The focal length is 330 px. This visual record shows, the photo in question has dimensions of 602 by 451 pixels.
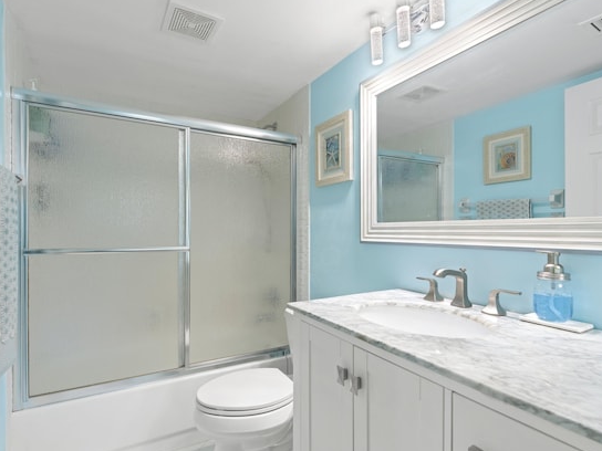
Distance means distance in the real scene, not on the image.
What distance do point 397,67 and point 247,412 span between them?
160 centimetres

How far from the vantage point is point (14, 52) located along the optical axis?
4.72 feet

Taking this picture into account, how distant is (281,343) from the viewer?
2.22 meters

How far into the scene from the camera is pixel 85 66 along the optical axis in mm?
1841

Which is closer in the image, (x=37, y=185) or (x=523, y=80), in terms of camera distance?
(x=523, y=80)

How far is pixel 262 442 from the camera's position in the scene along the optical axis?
54.7 inches

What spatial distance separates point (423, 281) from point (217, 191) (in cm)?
126

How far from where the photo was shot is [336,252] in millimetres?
1907

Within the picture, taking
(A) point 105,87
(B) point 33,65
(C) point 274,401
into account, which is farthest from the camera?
(A) point 105,87

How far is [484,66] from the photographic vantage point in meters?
1.19

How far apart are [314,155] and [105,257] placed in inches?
52.6

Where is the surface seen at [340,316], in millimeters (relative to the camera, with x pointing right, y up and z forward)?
(119, -284, 1029)

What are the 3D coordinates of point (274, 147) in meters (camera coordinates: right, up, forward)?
(-0.18, 0.53, 2.21)

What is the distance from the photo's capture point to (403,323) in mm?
1266

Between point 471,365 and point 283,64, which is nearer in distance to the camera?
point 471,365

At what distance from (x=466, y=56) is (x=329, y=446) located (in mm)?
1404

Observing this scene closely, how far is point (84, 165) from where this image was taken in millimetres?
1595

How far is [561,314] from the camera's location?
94cm

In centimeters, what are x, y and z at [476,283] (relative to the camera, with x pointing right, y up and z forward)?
(62, -21, 121)

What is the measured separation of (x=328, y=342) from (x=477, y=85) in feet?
3.43

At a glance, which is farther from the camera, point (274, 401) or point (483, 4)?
point (274, 401)

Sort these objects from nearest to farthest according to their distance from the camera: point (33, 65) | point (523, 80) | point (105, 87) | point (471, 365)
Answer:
point (471, 365)
point (523, 80)
point (33, 65)
point (105, 87)

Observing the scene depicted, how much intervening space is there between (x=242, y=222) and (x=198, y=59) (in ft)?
3.25
